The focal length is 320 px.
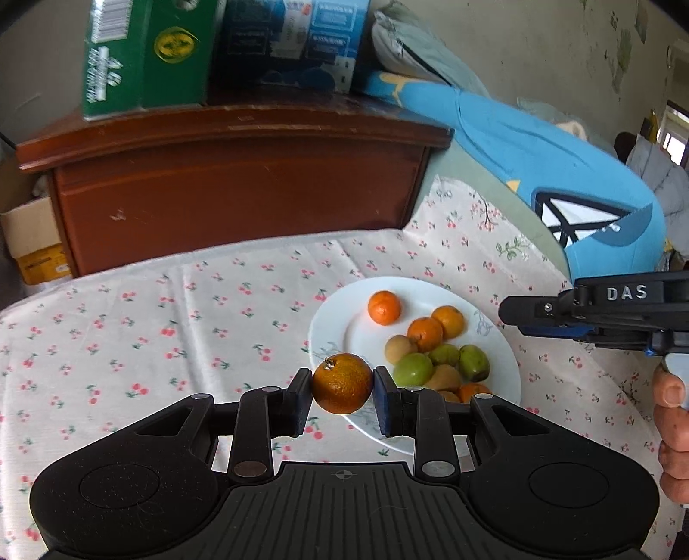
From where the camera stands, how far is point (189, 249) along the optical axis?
31.9 centimetres

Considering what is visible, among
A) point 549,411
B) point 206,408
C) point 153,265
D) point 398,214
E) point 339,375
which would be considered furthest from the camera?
point 398,214

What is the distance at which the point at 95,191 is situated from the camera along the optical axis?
218 millimetres

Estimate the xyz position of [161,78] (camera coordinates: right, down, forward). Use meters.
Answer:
(-0.149, -0.177, 0.183)

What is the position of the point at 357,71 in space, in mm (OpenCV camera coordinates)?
(21, -410, 479)

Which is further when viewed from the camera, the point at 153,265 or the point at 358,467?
the point at 153,265

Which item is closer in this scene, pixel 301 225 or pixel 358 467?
pixel 358 467

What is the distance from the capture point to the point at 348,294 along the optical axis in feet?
1.042

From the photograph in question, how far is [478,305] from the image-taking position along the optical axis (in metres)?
0.370

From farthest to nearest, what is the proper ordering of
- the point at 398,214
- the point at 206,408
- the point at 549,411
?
the point at 398,214 > the point at 549,411 > the point at 206,408

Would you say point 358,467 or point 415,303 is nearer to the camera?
point 358,467

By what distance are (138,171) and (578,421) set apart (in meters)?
0.496

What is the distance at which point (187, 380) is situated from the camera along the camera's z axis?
0.731ft

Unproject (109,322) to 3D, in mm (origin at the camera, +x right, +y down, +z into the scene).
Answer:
(-220, 23, 240)

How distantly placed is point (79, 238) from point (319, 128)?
26.7cm

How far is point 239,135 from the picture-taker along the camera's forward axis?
0.822 feet

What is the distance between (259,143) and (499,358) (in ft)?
1.043

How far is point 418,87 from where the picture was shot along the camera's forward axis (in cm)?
40.7

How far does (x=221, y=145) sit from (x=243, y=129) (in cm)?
2.8

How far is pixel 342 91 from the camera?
45.5 cm

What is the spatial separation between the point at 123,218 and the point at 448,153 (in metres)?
0.401

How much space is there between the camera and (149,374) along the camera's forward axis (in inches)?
8.51

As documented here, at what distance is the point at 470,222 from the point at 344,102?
219 mm
